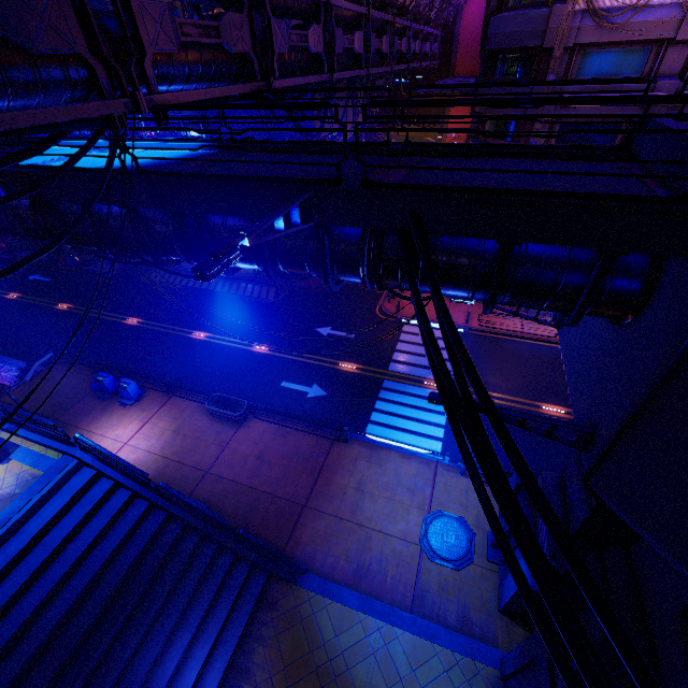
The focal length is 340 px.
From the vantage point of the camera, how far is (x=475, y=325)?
23906 millimetres

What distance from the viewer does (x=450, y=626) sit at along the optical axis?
1135 centimetres

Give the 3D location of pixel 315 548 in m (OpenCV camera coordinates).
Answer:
(-1.10, 7.94, 13.34)

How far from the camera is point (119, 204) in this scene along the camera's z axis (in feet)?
26.7

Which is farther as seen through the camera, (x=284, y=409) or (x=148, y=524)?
(x=284, y=409)

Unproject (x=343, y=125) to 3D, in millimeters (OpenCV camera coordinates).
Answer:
(-9, -3637, 5719)

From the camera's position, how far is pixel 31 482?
1130 cm

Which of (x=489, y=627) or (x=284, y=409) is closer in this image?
(x=489, y=627)

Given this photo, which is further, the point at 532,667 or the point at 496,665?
the point at 496,665

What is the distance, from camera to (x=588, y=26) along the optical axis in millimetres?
16312

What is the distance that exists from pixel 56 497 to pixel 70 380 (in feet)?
42.3

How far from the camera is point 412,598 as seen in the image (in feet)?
39.3

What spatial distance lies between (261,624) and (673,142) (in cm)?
1638

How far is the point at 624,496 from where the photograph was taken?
6137 mm

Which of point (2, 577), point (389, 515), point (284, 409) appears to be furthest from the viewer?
point (284, 409)

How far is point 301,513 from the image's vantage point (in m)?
14.4

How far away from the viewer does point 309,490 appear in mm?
15156

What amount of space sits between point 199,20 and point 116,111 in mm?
3354

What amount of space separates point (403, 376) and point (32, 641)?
17545mm

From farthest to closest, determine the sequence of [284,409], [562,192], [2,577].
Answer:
1. [284,409]
2. [2,577]
3. [562,192]

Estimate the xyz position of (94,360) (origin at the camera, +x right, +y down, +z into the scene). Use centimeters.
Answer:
(-1670, 111, 2298)

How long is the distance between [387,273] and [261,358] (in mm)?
16627

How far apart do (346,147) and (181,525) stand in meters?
13.0
